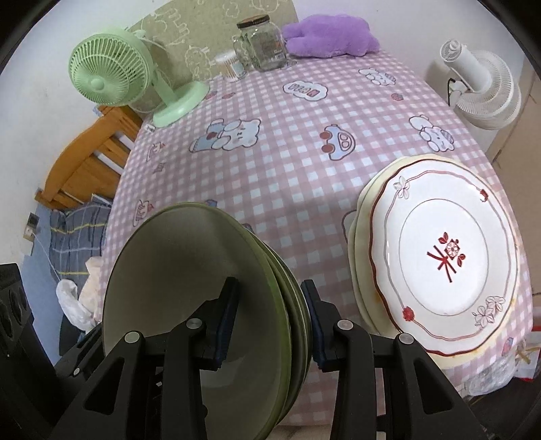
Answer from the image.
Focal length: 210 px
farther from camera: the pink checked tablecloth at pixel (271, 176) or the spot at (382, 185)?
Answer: the pink checked tablecloth at pixel (271, 176)
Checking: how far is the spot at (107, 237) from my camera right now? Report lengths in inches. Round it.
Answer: roughly 13 inches
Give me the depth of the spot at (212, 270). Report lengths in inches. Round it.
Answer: roughly 5 inches
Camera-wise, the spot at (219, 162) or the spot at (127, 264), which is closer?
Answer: the spot at (127, 264)
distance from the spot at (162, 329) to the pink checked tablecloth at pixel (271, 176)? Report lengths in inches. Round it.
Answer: roughly 8 inches
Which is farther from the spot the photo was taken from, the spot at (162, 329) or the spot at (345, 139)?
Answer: the spot at (345, 139)
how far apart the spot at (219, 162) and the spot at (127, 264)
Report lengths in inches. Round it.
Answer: roughly 9 inches
